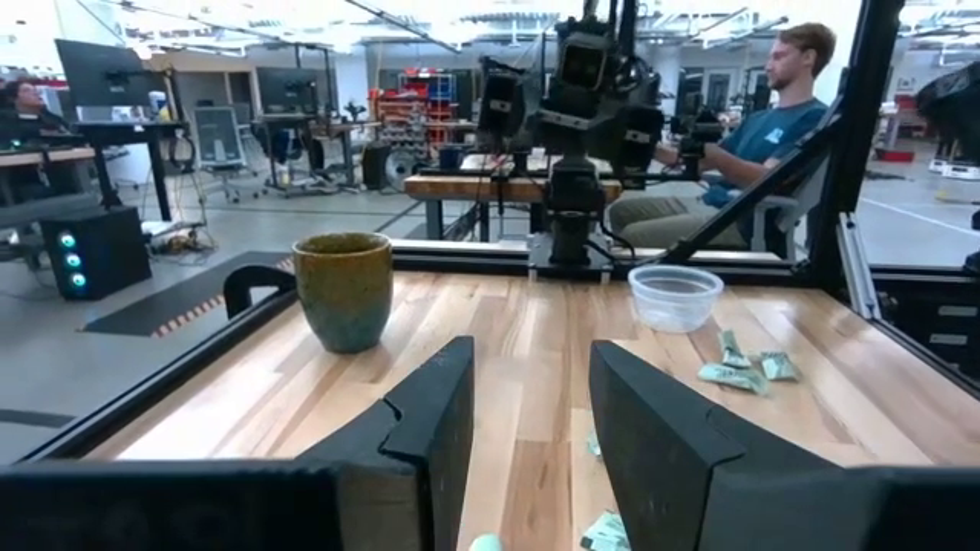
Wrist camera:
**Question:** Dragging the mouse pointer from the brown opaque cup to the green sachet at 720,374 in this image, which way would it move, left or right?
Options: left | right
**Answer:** right

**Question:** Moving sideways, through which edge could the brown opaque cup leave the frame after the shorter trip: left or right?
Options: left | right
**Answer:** left

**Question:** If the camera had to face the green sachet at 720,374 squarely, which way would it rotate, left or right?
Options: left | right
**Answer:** right

